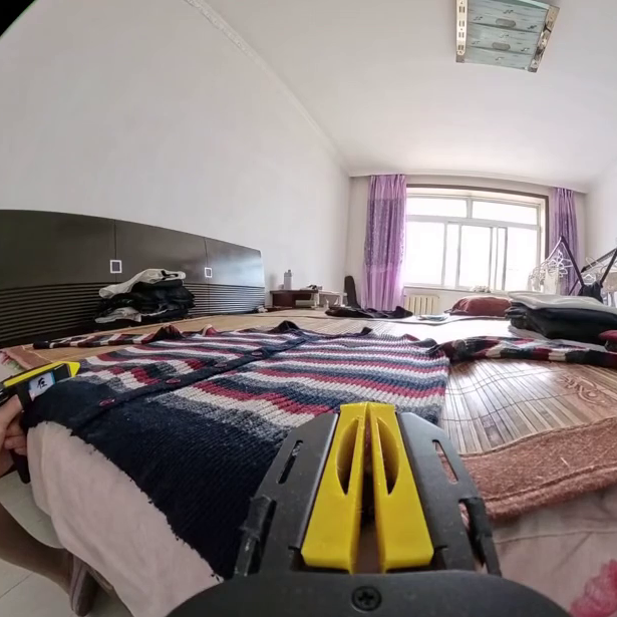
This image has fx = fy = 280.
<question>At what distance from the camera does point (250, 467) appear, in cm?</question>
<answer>14.8</answer>
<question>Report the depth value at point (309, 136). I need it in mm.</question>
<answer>3375</answer>
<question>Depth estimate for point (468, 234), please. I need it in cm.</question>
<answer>399.3</answer>
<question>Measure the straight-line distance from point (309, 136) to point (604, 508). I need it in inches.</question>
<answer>158.6</answer>
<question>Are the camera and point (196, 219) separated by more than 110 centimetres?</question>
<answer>yes</answer>
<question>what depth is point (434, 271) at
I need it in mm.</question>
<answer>4190</answer>
